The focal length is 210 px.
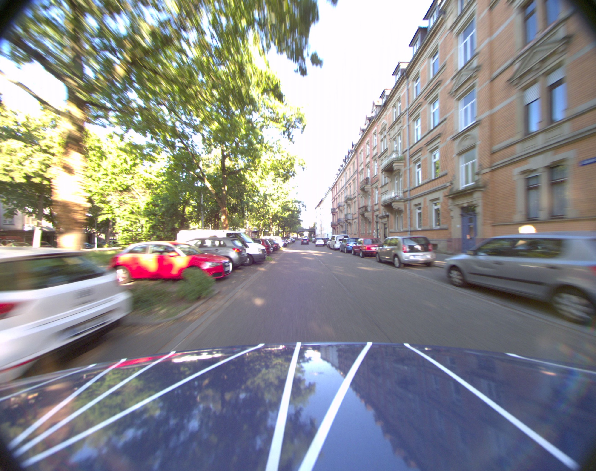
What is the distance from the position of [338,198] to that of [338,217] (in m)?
4.88

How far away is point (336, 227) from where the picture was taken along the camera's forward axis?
187ft

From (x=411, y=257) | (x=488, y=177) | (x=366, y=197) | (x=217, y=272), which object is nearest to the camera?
(x=217, y=272)

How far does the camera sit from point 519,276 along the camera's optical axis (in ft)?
13.7

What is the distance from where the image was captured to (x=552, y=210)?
27.1ft

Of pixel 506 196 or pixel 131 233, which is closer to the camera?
pixel 506 196

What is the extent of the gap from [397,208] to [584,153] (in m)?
12.2

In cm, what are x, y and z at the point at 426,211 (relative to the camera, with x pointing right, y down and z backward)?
(982, -207, -1618)

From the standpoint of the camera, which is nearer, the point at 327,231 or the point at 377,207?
the point at 377,207

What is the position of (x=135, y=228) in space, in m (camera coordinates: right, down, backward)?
(-17.40, -1.02, -22.24)

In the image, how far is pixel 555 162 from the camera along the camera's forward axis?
25.9ft

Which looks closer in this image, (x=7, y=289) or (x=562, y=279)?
(x=7, y=289)

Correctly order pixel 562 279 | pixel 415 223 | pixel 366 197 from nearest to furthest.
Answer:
pixel 562 279, pixel 415 223, pixel 366 197

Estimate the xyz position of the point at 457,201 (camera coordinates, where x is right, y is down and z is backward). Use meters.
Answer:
(9.53, -2.18, -12.61)

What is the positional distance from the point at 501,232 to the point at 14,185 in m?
40.9

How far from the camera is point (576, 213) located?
7315 millimetres

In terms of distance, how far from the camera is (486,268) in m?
4.90

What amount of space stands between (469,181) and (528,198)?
15.3ft

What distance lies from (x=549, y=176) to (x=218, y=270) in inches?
518

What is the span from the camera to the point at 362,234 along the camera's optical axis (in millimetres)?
32824

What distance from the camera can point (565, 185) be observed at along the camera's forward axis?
7.81m

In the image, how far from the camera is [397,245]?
951 cm

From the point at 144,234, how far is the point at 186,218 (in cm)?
624
